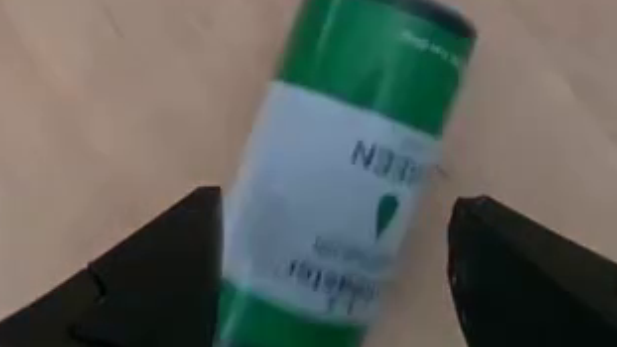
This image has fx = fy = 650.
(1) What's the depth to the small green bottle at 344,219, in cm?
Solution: 11.4 centimetres
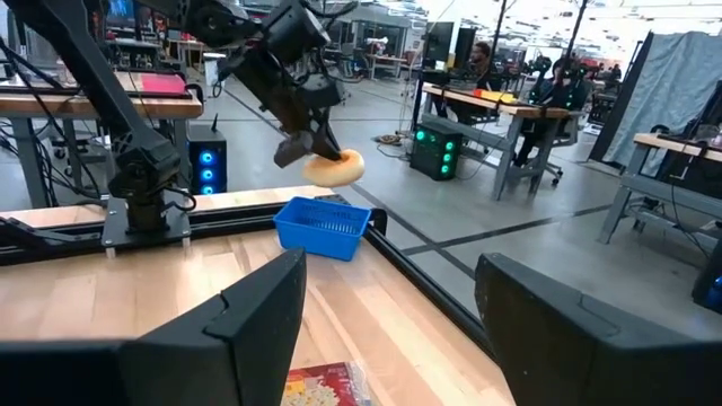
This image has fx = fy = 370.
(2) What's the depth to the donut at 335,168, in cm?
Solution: 57.7 centimetres
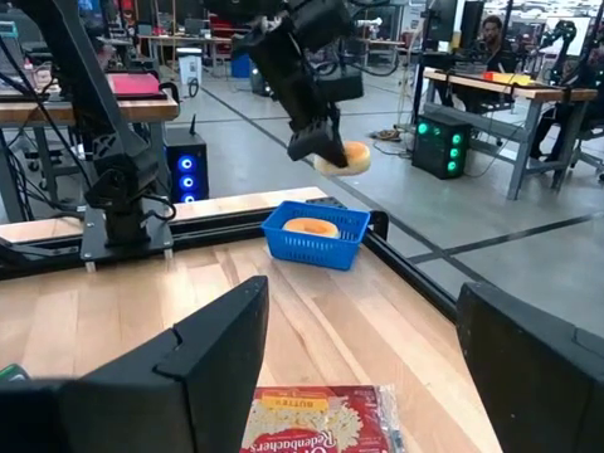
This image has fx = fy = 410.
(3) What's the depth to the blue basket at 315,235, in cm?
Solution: 61.2 centimetres
